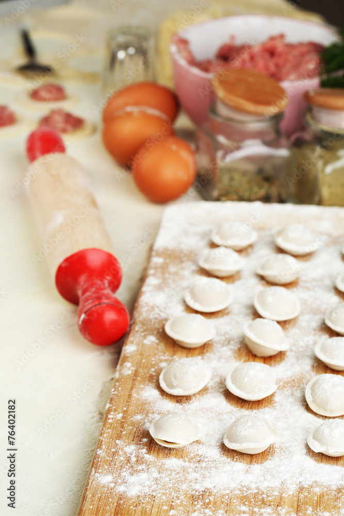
The estimated depth of the brown egg at (143,99) from the camera is 649 mm.
Straight-line distance, the pink bowl at (249,35) to the brown egg at (143,99): 120 mm.
Of the jar of dried spice at (244,140) and the rolling pin at (76,238), the camera is farther from the jar of dried spice.
In the real scene, the cork lid on jar at (249,92) and the rolling pin at (76,238) are separated by 168 mm, point to point.
